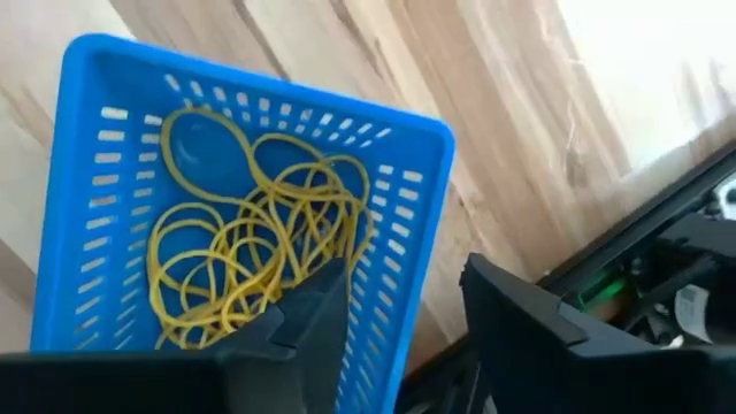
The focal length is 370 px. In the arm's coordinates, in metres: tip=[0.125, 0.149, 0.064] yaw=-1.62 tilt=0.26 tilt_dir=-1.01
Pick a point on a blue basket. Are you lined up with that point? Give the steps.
Blue basket: at (129, 81)
Spot straight below the gripper: (373, 224)
Error right in the picture ~ -0.080 m
Error up in the picture ~ 0.054 m
Picture right, in the arm's axes = (cos(yaw), sin(yaw)) = (cos(-1.62), sin(-1.62)) = (-0.049, -0.999)
Picture up, in the arm's axes = (-sin(yaw), cos(yaw)) = (0.999, -0.049)
Move = error right * picture right + error up * picture up = -0.080 * (-0.049, -0.999) + 0.054 * (0.999, -0.049) = (0.058, 0.077) m
New position = tip + move = (0.125, 0.149) + (0.058, 0.077) = (0.183, 0.226) m
Distance to move = sqrt(0.058**2 + 0.077**2) = 0.096 m
Lined up (within 0.02 m)? 0.096 >= 0.02, so no
